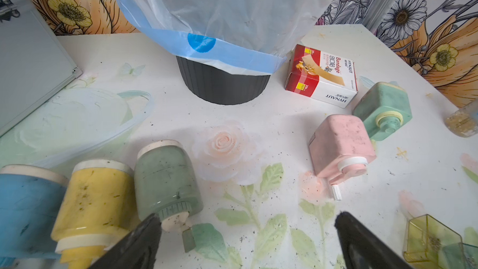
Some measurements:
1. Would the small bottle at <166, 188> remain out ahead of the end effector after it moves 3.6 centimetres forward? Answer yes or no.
Yes.
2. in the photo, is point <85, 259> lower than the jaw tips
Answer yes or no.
Yes.
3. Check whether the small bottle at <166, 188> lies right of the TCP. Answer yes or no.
No.
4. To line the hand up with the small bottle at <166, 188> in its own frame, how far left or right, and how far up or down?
Left by 7.8 centimetres / down by 3.7 centimetres.
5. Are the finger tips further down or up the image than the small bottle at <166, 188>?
Down.
